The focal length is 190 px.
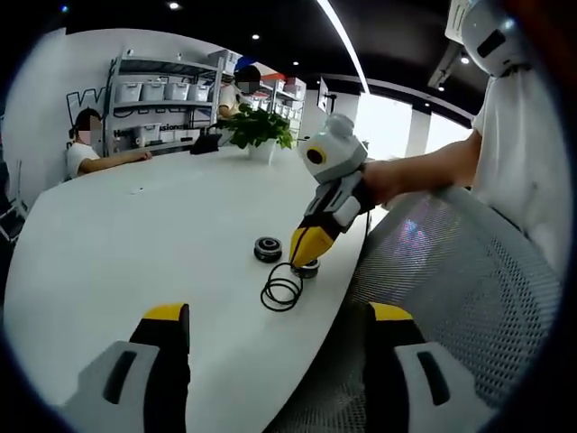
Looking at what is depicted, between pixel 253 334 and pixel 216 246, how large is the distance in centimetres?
16.1

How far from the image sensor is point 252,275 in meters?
0.247

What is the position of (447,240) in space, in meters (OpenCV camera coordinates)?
(0.216, 0.028, 0.183)

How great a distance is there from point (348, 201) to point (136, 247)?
32.5 cm

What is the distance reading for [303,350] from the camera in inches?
6.23

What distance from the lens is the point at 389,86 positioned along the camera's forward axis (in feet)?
11.602

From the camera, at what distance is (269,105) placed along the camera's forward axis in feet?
11.071

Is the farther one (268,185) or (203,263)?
(268,185)

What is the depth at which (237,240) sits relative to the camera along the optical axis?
0.314 m

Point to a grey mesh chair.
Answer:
[451, 280]

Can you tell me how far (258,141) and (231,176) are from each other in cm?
33.6

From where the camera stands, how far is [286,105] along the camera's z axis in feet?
14.033

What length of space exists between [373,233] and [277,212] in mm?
224

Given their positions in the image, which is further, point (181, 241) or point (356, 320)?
point (181, 241)

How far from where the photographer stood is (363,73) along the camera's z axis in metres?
3.412

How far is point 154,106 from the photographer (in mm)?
1726

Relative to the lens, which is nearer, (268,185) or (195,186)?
(195,186)

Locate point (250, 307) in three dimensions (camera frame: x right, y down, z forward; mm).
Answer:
(-39, 100, 200)
